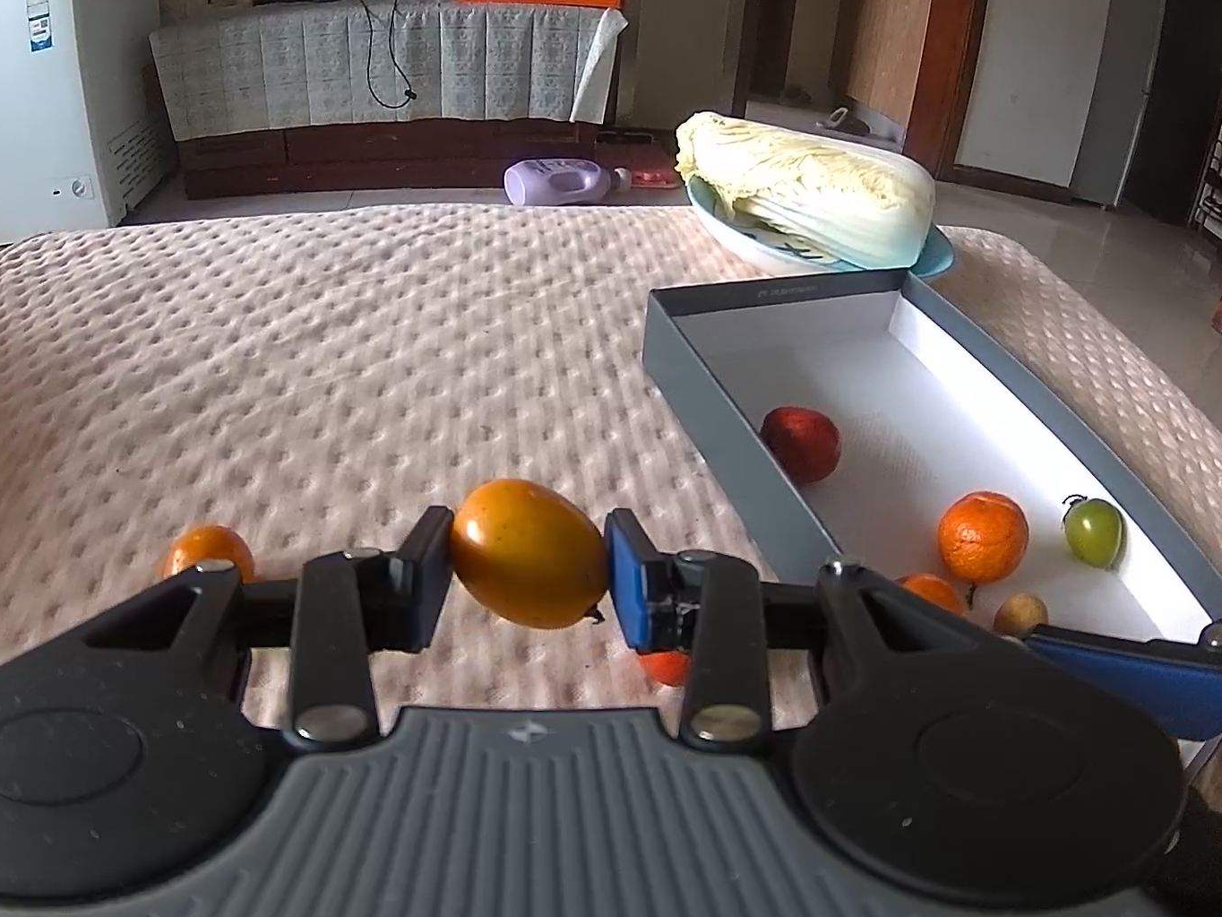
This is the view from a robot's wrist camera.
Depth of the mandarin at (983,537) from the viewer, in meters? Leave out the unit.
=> 0.202
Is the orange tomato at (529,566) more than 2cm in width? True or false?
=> true
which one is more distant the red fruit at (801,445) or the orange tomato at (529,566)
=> red fruit
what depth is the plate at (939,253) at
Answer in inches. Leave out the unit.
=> 16.2
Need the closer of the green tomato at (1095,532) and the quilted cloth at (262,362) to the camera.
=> green tomato
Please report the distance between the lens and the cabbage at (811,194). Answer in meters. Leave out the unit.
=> 0.416
